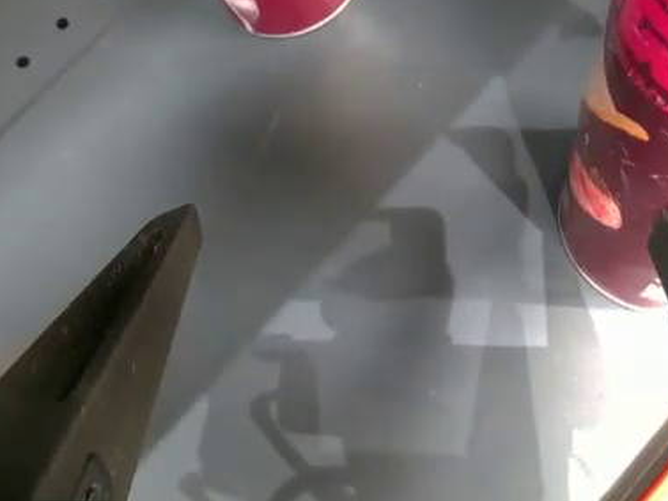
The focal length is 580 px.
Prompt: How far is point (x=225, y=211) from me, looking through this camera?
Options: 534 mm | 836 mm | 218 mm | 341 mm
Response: 218 mm

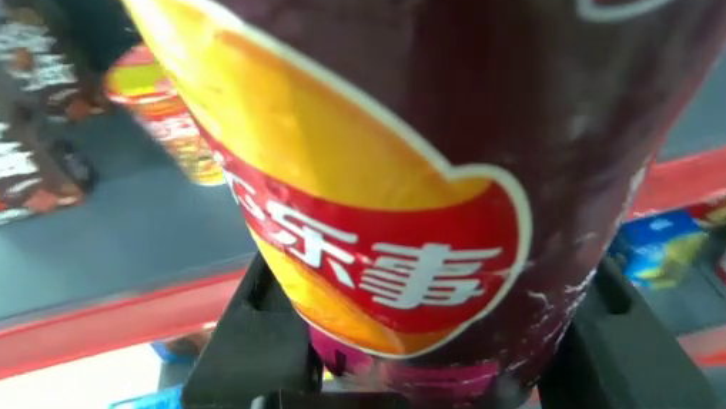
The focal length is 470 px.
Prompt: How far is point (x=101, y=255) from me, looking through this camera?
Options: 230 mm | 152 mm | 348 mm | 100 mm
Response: 348 mm

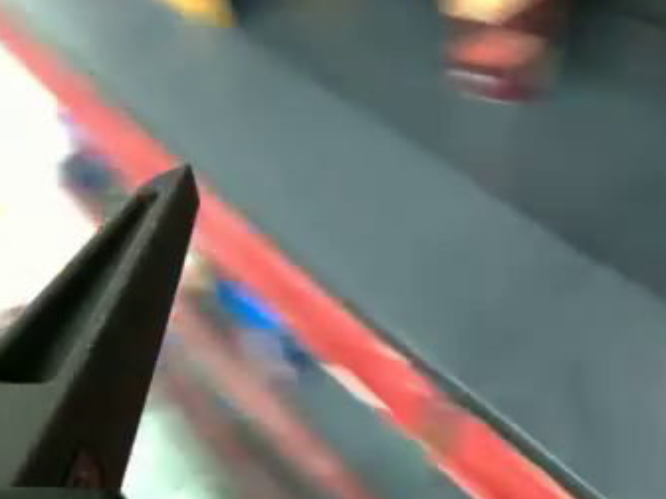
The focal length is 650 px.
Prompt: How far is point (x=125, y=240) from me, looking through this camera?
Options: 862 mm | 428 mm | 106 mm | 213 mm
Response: 106 mm

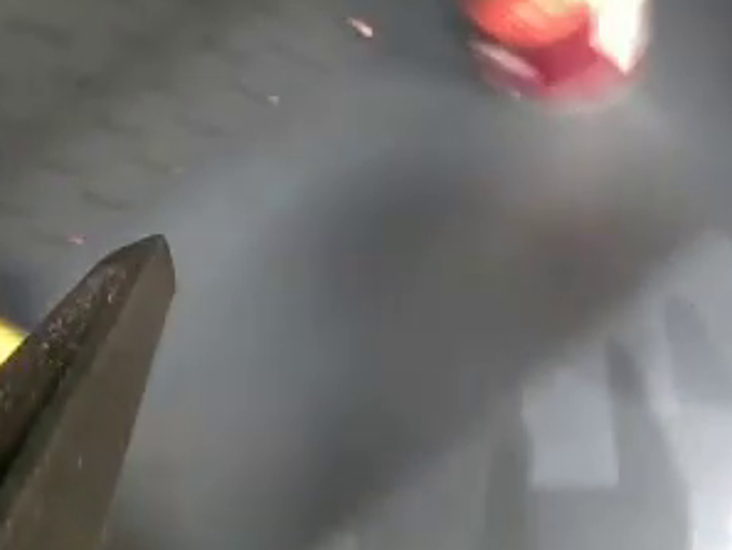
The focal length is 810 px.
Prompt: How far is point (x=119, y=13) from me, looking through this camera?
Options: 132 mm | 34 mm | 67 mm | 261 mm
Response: 261 mm

